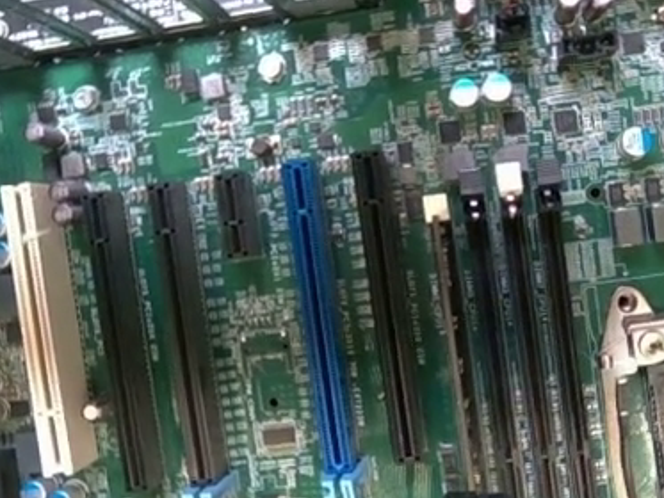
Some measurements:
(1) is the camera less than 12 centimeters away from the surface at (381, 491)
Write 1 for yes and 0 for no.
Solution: 0
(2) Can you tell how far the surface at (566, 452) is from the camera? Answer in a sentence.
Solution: The surface at (566, 452) lies at roughly 19.7 centimeters from the camera.
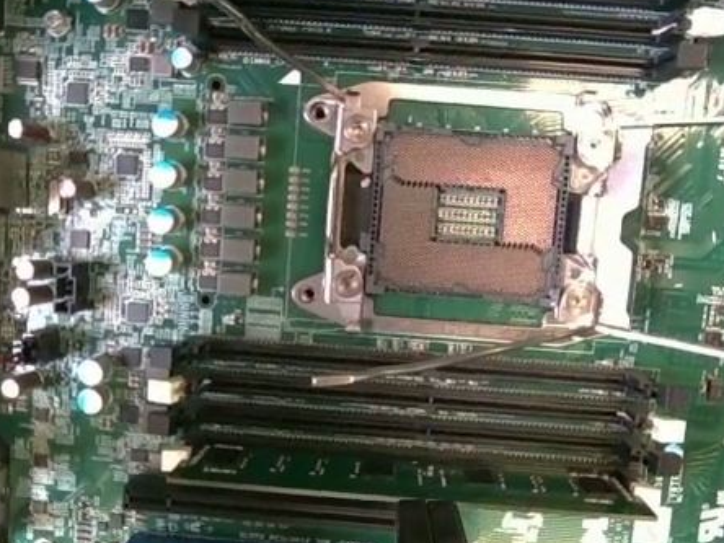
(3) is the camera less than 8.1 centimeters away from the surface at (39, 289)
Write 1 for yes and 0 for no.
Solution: 0
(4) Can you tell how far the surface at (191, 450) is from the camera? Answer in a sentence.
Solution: The surface at (191, 450) lies at roughly 19.5 centimeters from the camera.
